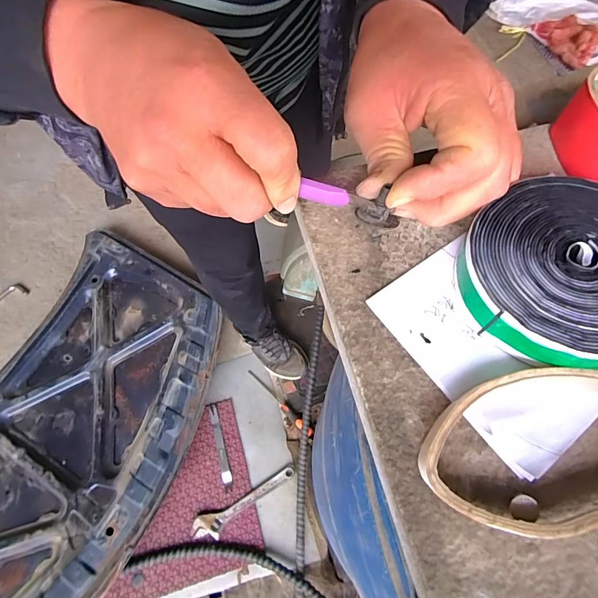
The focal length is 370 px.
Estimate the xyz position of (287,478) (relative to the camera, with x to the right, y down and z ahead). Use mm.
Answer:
(-31, 475, 991)

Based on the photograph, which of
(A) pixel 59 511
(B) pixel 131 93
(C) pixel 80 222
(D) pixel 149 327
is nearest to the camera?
(B) pixel 131 93

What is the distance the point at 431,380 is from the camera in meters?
0.179

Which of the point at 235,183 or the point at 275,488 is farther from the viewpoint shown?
the point at 275,488

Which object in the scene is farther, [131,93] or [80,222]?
[80,222]

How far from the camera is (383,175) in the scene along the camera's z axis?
19.7 centimetres

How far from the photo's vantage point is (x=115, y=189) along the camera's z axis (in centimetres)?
52.5

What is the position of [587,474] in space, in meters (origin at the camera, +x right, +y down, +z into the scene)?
(0.124, 0.075, 0.160)

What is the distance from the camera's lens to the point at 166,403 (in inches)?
40.99

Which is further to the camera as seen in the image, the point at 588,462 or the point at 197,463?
the point at 197,463

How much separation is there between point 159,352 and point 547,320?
3.700 ft

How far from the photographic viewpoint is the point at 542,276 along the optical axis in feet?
0.566

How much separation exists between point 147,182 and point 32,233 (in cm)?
159.5

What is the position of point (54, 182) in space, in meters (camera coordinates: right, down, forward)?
(-1.054, -0.503, 1.610)

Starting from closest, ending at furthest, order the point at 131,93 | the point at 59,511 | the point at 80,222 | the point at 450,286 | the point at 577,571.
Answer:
the point at 577,571 → the point at 131,93 → the point at 450,286 → the point at 59,511 → the point at 80,222

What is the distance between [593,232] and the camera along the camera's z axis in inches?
7.10

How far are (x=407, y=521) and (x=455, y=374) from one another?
0.068m

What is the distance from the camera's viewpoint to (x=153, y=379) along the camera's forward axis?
110.8 cm

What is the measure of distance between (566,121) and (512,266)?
12.2cm

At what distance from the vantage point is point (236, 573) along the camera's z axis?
91.0 centimetres

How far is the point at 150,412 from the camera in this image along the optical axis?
3.436 ft

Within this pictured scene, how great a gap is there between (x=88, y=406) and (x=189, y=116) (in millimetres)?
1153

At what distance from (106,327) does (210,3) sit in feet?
3.763
